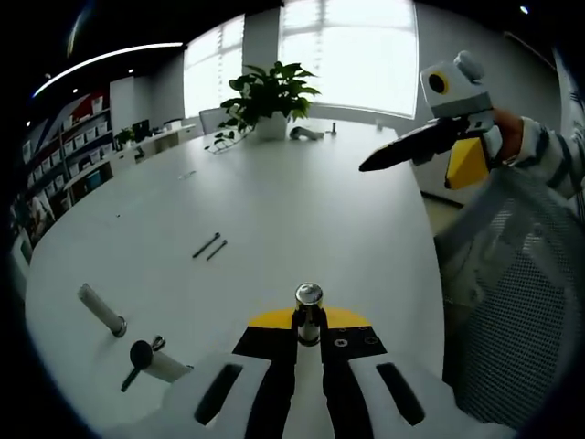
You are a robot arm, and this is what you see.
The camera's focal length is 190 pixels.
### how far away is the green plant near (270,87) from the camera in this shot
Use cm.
64.4

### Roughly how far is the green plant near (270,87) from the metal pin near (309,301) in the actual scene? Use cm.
82.7

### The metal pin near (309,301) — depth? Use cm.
9.2

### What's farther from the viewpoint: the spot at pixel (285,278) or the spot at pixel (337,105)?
spot at pixel (337,105)

